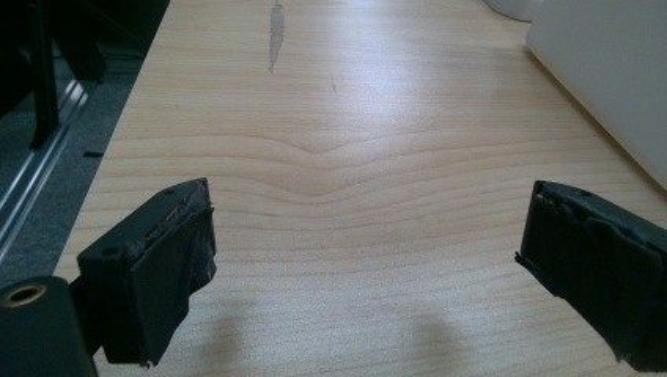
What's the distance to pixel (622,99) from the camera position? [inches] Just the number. 6.9
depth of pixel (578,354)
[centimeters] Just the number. 11.3
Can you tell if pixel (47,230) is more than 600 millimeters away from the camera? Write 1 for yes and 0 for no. 1
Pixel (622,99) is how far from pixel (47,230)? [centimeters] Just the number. 97.7
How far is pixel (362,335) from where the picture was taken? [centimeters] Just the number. 10.9
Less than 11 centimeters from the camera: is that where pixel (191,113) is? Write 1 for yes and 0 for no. 0
